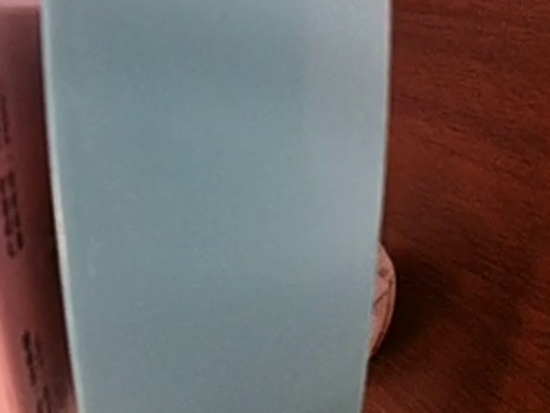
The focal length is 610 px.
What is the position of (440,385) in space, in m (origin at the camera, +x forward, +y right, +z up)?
(0.144, 0.042, -0.044)

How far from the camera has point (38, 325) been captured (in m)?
0.063

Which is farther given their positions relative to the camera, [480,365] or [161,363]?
[480,365]

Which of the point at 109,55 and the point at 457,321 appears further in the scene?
the point at 457,321

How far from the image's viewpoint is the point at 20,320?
0.195ft

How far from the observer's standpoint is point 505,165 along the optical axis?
0.472 feet

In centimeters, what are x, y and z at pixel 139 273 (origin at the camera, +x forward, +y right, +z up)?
(5.7, -1.3, -0.6)

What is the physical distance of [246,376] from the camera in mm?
61

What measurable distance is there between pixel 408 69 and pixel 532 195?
55mm

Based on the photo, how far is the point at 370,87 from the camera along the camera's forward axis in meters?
0.052

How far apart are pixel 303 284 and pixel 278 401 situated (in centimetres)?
1.4

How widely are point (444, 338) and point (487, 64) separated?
71 mm

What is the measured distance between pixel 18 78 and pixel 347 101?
1.24 inches

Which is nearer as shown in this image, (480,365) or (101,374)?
(101,374)

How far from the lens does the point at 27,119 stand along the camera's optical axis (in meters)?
0.058

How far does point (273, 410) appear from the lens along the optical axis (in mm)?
62

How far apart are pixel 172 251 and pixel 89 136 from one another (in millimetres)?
13

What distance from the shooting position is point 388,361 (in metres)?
0.157

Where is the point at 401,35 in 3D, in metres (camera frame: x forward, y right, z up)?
(0.175, 0.038, 0.050)

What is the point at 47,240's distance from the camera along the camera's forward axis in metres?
0.063
